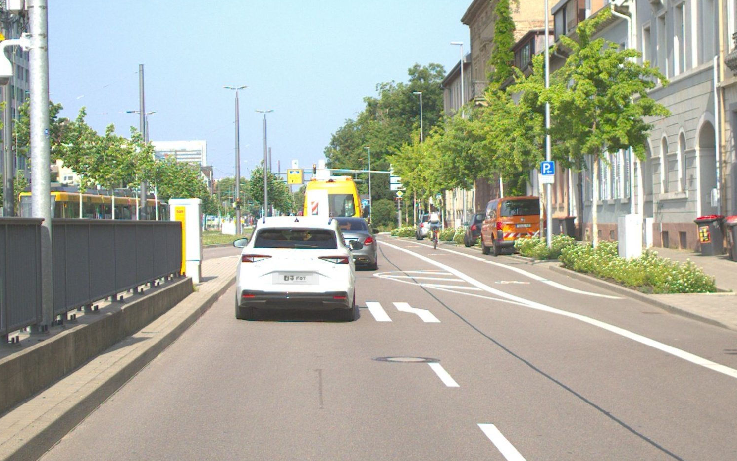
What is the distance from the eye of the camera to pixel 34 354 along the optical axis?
1278 centimetres

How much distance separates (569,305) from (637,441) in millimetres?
18787

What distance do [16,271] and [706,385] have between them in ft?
24.4

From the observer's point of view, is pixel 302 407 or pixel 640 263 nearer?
pixel 302 407

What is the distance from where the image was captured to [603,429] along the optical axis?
43.1ft

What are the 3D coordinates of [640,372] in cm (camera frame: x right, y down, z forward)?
(296, 153, 1846)

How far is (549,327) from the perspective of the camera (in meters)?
25.6

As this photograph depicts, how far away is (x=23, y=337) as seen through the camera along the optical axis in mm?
13487

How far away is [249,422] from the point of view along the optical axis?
1306 centimetres

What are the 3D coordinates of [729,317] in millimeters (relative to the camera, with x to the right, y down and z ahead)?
(5812, 1396, 27430)

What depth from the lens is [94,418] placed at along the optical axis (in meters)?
12.8

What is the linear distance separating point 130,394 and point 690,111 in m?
39.4

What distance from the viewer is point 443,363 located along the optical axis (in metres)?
19.1

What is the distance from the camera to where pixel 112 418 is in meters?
13.2

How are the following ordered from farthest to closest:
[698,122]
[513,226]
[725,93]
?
[513,226] > [698,122] > [725,93]

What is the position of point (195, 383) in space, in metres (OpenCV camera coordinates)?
(-1.65, 1.45, 16.17)

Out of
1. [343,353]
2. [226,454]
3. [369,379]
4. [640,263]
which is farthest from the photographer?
[640,263]

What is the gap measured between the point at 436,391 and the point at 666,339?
8412mm

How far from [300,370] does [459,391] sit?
253cm

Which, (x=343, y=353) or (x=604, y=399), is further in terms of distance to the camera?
(x=343, y=353)

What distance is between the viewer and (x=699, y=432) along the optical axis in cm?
1301

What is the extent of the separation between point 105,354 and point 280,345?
15.7ft

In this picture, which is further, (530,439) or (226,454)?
(530,439)
